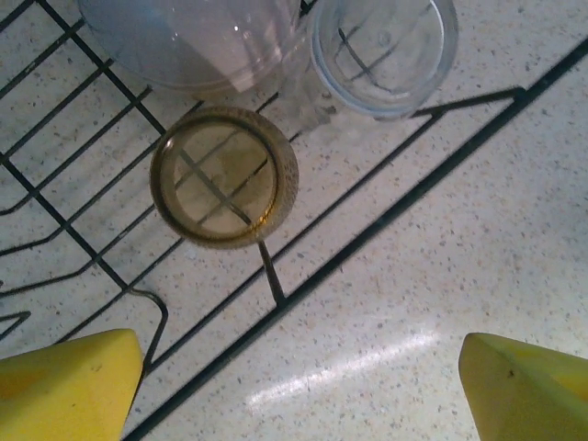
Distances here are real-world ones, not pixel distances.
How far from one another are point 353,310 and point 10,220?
9.17 inches

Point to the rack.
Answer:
(386, 216)

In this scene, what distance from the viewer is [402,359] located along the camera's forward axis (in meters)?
0.250

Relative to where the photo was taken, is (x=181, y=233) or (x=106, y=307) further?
(x=106, y=307)

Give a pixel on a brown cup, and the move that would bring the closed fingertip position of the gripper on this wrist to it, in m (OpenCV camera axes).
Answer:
[223, 177], offset (-0.046, -0.061, 0.136)

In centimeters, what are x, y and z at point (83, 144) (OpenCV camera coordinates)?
(-13.5, -4.8, 22.7)

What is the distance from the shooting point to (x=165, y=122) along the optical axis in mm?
227

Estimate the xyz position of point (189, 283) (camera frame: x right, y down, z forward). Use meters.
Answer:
(-0.069, 0.042, 0.238)

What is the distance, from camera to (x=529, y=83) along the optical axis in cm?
23.5

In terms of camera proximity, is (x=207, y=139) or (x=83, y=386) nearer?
(x=83, y=386)

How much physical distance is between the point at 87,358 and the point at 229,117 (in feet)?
0.287

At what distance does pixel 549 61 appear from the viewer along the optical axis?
0.769 feet

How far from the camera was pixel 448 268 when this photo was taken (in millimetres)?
245

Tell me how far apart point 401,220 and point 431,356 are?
0.326 ft

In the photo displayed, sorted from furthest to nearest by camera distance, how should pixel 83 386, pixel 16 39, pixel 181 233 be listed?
pixel 16 39 → pixel 181 233 → pixel 83 386

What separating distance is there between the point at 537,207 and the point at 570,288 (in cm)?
6.4

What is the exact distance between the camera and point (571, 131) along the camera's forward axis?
0.239 m

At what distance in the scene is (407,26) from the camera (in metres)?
0.133

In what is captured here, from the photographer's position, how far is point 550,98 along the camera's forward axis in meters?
0.237
